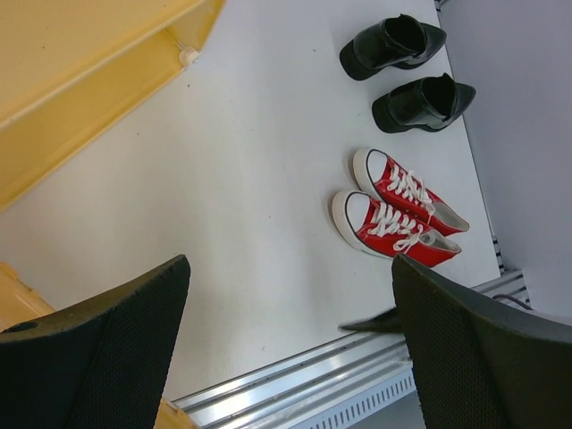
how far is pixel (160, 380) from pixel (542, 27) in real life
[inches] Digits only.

38.2

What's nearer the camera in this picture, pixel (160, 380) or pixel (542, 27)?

pixel (160, 380)

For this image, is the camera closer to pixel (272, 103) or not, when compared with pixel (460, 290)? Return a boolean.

false

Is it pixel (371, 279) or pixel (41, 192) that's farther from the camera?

pixel (371, 279)

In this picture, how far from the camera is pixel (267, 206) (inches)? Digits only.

20.9

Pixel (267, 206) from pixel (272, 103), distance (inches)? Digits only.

6.8

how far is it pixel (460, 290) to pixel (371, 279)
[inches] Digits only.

20.7

